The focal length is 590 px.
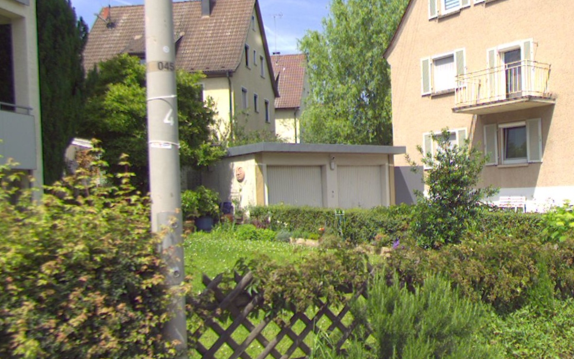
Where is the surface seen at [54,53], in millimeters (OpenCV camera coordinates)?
(-4848, -2554, 13285)

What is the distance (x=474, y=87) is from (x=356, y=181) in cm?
517

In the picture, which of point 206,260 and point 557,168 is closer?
point 206,260

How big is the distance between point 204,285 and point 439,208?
15.9 ft

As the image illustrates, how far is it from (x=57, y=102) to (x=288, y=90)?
3886 cm

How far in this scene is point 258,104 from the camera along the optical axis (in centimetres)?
3871

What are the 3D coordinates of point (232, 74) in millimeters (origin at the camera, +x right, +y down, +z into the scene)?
(-2947, -5611, 33719)

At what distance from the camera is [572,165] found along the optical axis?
16821 mm

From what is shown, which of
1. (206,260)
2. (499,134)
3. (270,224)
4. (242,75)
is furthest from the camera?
(242,75)

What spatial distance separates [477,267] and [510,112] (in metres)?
15.4

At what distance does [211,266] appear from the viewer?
10.0 meters

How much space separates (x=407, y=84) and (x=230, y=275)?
15726 mm

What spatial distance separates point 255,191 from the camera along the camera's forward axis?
17472mm

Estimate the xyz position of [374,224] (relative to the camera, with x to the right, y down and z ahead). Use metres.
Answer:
(1.95, 0.94, 12.77)

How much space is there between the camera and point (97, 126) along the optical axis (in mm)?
16219

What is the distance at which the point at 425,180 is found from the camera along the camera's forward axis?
36.5ft

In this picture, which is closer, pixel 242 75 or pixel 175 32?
pixel 175 32

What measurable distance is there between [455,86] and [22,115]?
46.7 ft

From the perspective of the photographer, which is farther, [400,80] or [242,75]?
[242,75]

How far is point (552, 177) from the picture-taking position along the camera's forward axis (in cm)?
1737

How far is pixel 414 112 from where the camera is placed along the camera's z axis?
22.5m

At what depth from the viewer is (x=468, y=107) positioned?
18448 millimetres

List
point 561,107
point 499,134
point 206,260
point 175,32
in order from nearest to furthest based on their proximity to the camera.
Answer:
point 175,32, point 206,260, point 561,107, point 499,134
